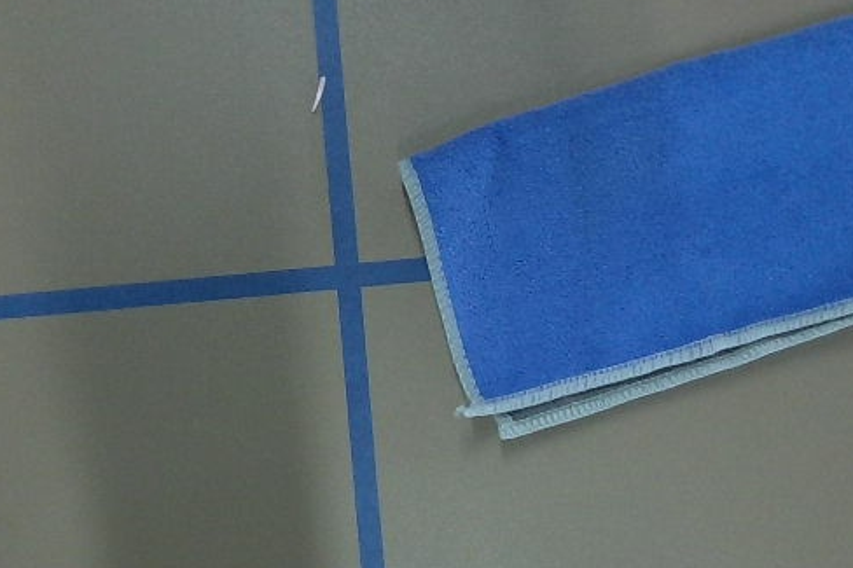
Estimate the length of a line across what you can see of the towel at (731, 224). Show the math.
Real span ≈ 12.1 cm
Endpoints: (679, 63), (772, 352)
Span in the image = √((772 - 679)² + (352 - 63)²) = 304 px
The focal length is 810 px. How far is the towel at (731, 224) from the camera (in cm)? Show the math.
Distance from the camera = focal length × real span / span in the image = 810 × 12.1 / 304 = 32.2 cm
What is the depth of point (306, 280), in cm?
33.6
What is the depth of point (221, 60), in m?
0.333
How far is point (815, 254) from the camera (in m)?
0.325
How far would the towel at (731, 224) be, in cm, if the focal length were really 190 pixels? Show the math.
Distance from the camera = focal length × real span / span in the image = 190 × 12.1 / 304 = 7.6 cm
